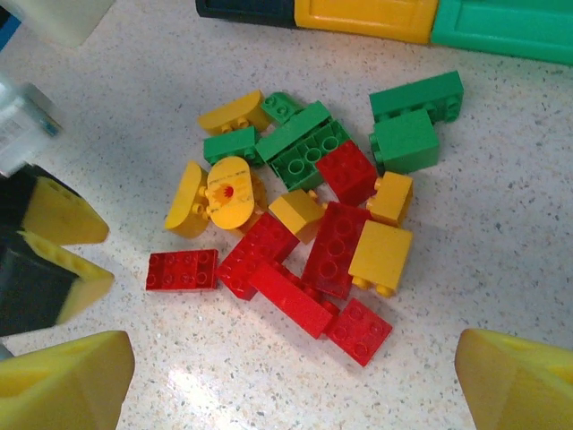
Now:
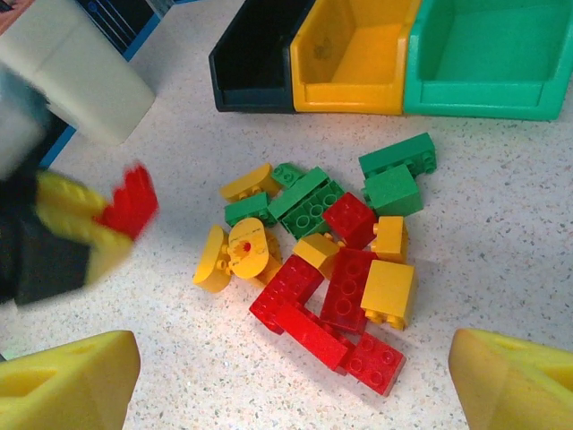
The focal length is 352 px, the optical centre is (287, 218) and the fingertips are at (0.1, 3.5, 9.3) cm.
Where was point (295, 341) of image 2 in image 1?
[274, 306]
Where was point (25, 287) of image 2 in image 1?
out of view
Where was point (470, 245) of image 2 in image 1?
[486, 213]
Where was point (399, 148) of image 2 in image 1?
[421, 87]
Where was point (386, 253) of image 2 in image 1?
[382, 216]
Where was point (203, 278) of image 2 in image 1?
[177, 223]
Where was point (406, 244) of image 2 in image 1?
[410, 206]
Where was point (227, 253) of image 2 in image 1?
[206, 196]
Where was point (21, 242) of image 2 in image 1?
out of view
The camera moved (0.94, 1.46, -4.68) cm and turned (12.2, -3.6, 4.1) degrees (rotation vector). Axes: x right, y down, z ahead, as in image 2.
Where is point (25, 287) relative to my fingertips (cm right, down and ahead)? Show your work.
Match in image 1: out of view, so can't triangulate
Depth ≈ 19.6 cm
Right of the camera ≈ -14.8 cm
Down from the camera ≈ 3.9 cm
From the fingertips = (right, down, depth) - fingertips = (-14.8, 3.9, 19.6) - (0.1, 3.5, 9.3) = (-14.9, 0.4, 10.3) cm
Would closing now pinch that exact spot? no
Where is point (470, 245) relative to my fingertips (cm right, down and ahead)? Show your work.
Match in image 1: (486, 213)
Lens distortion: small
With the camera's turn undone = (486, 213) rotated by (-12.2, 3.6, -4.1) degrees = (522, 274)
Shift in x = 522 - 470 = 52 px
Pixels from centre = 522 - 287 = 235 px
Depth = (focal length * move right - pixels from centre * move ahead) / shift = (352 * 0.94 - 235 * (-4.68)) / 52 = (330.88 - (-1099.8)) / 52 = 1430.68 / 52 = 27.5 cm
Right of the camera = (x - centre x) * depth / focal length = (470 - 287) * 27.5 / 352 = 14.3 cm
Down from the camera = (y - centre y) * depth / focal length = (245 - 218) * 27.5 / 352 = 2.1 cm
From the fingertips = (right, down, depth) - fingertips = (14.3, 2.1, 27.5) - (0.1, 3.5, 9.3) = (14.2, -1.4, 18.2) cm
Would closing now pinch that exact spot? no
